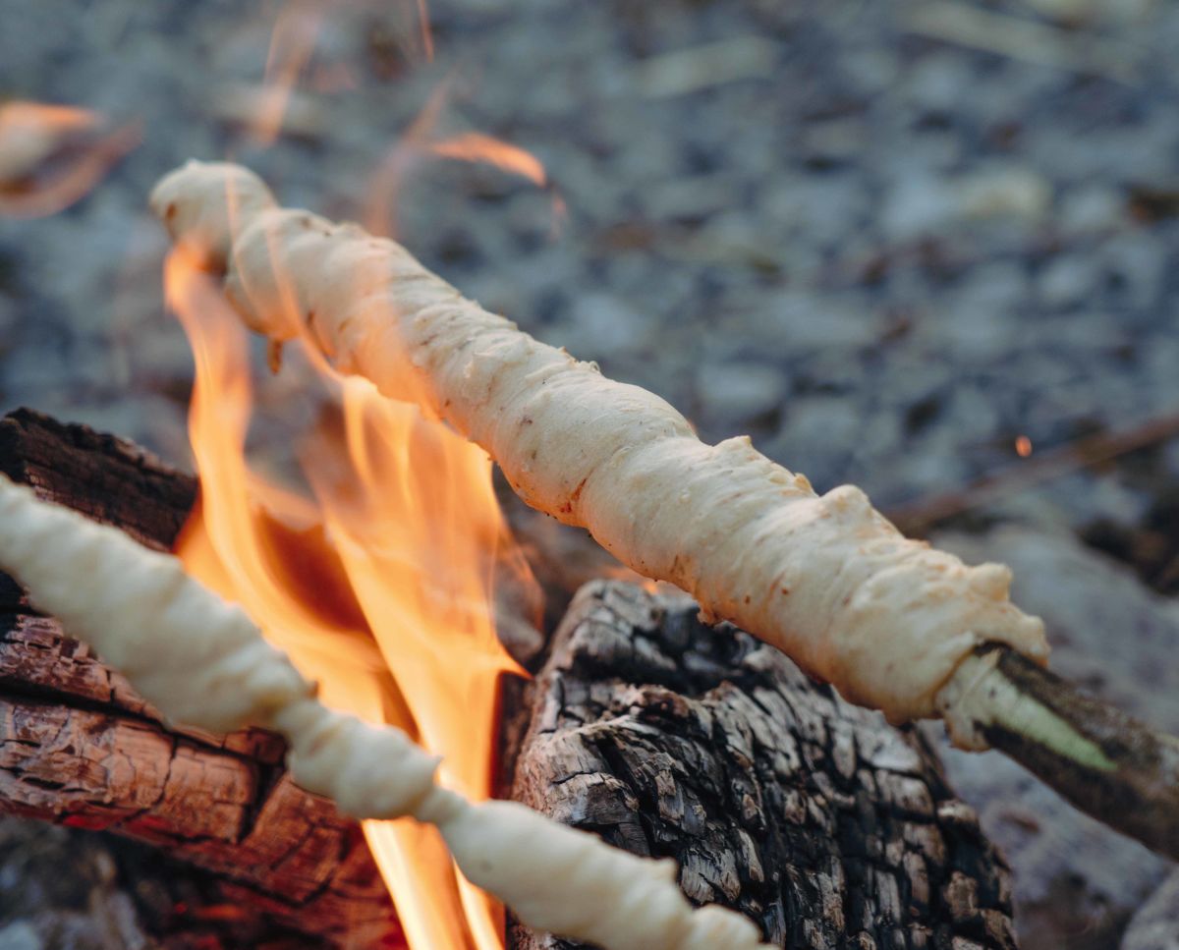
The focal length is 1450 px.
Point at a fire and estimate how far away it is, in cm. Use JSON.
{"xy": [364, 584], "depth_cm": 35.6}
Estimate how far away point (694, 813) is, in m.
0.30
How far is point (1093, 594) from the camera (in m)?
0.45
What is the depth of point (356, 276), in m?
0.34
